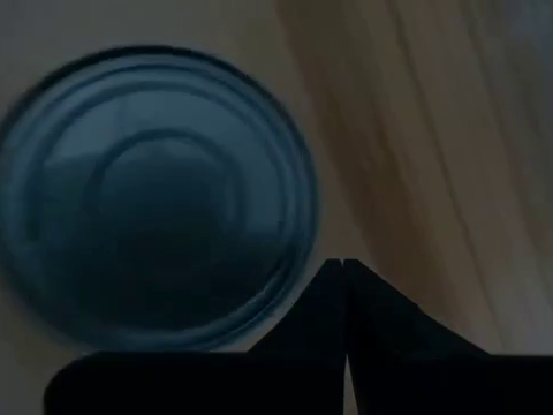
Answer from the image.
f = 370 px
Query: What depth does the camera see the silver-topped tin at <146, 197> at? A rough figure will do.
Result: 14 cm or so.
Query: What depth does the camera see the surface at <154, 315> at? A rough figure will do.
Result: 14 cm or so.
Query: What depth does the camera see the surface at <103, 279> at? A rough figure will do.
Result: 13 cm or so.
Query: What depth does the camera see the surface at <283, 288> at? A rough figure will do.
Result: 15 cm or so.
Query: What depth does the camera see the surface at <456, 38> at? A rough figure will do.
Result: 17 cm or so.
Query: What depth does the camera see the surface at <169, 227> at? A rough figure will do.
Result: 14 cm or so.
